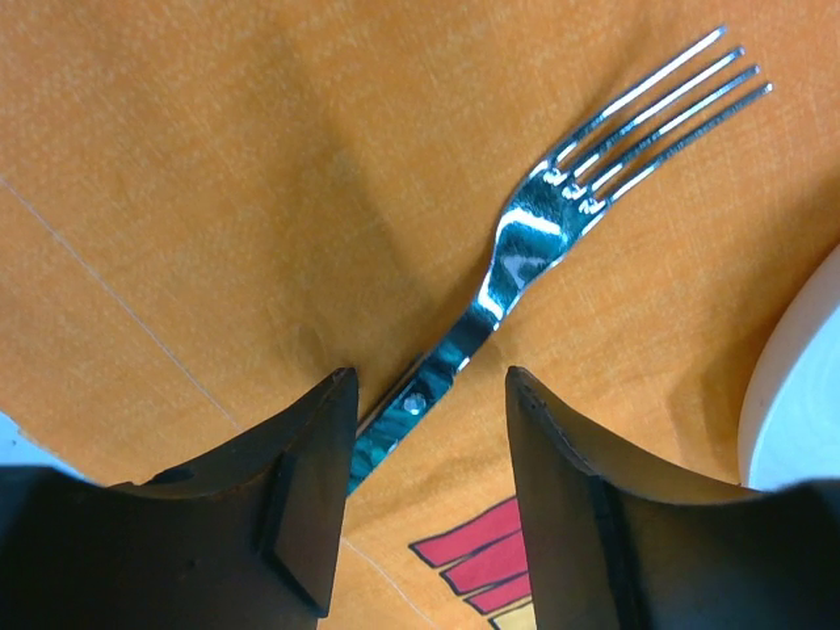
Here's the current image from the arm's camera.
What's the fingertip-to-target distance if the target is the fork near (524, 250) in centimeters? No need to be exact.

5 cm

